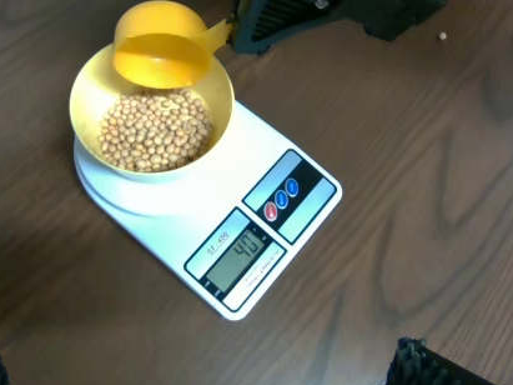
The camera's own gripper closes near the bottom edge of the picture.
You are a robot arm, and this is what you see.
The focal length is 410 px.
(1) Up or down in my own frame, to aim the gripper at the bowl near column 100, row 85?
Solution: up
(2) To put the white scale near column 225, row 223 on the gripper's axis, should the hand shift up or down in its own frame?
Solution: down
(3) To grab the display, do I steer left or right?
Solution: right
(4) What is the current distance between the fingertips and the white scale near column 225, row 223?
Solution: 23.8 centimetres
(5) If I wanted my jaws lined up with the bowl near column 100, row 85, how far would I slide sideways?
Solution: left: 7.7 centimetres
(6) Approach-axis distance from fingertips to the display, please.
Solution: 20.7 centimetres
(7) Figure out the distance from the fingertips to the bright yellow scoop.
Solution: 21.2 centimetres
